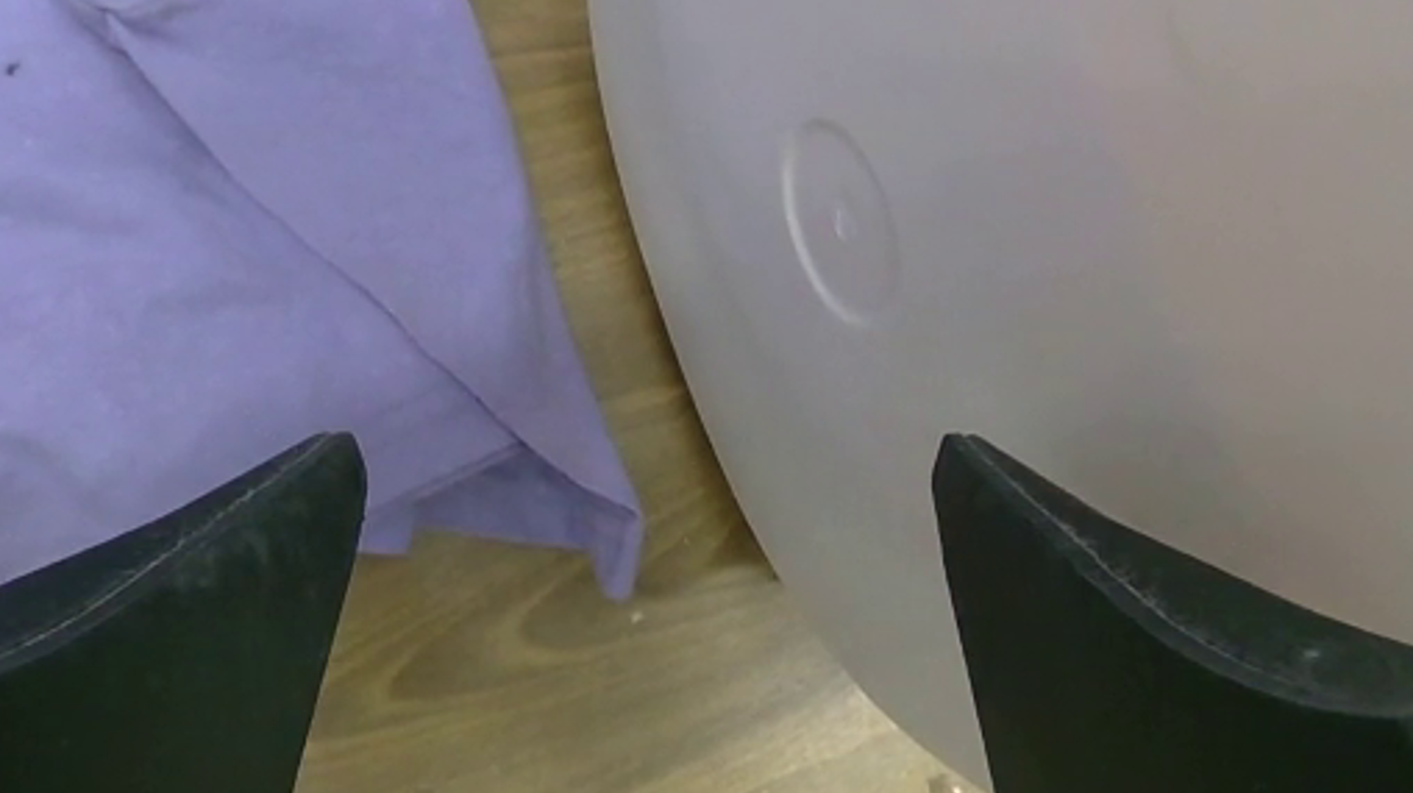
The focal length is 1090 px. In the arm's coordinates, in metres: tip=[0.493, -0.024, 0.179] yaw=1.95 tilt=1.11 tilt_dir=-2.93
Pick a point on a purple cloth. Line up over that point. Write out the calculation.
Purple cloth: at (162, 196)
Going straight down, the gripper lands at: (490, 504)
Error right in the picture ~ -0.081 m
Error up in the picture ~ 0.067 m
Picture right, in the arm's axes = (cos(yaw), sin(yaw)) = (cos(1.95), sin(1.95)) = (-0.370, 0.929)
Picture up, in the arm's axes = (-sin(yaw), cos(yaw)) = (-0.929, -0.370)
Move = error right * picture right + error up * picture up = -0.081 * (-0.370, 0.929) + 0.067 * (-0.929, -0.370) = (-0.032, -0.100) m
New position = tip + move = (0.493, -0.024) + (-0.032, -0.100) = (0.461, -0.124) m
Distance to move = sqrt((-0.032)**2 + (-0.100)**2) = 0.105 m
Lined up already (within 0.02 m)? 0.105 >= 0.02, so no
